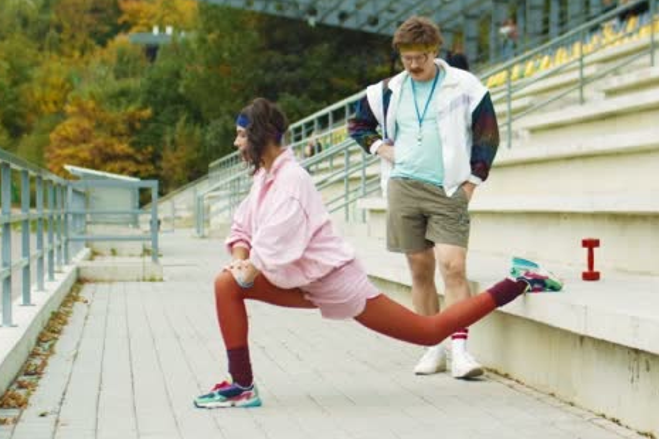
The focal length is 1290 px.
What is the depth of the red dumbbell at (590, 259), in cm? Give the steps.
Edges: (590, 237), (590, 281)
Actual size ≈ 23.2 cm
Size in the image = 281 - 237 = 44 px
Depth = focal length * actual size / size in the image = 1290 * 23.2 / 44 = 680.2 cm
